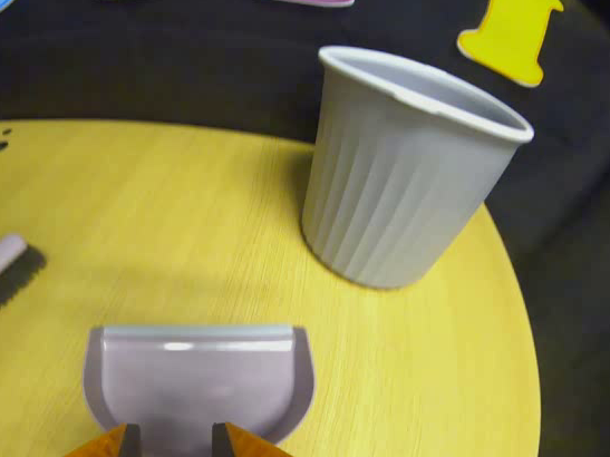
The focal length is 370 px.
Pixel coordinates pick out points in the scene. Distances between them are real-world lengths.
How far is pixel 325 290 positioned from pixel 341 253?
0.047 m

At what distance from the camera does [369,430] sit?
265 mm

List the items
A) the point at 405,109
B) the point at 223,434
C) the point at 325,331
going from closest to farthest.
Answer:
the point at 223,434, the point at 405,109, the point at 325,331

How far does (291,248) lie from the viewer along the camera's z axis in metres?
0.411

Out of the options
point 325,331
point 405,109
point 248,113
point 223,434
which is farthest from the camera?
point 248,113

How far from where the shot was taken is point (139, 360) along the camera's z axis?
23.5 centimetres

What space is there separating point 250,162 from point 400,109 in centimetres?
33.5

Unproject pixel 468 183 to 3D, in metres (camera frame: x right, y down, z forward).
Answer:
(0.138, -0.045, 0.270)

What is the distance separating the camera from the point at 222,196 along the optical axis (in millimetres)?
457

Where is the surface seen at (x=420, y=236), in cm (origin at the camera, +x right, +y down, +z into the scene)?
(11.0, 0.5, 32.2)

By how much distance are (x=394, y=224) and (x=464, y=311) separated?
182 mm

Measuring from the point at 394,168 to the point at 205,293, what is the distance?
0.220 m

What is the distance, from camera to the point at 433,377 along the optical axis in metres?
0.320

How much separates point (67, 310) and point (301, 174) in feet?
1.251

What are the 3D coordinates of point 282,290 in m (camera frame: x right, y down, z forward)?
(-0.022, 0.071, 0.361)

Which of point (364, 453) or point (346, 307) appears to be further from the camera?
point (346, 307)

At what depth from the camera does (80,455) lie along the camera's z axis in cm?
8.4

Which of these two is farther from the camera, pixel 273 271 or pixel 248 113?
pixel 248 113

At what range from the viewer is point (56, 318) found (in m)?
0.266

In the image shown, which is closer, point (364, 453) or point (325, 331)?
point (364, 453)

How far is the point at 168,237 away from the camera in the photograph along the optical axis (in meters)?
0.382

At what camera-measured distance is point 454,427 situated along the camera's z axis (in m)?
0.280

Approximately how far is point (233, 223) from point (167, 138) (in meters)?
0.252
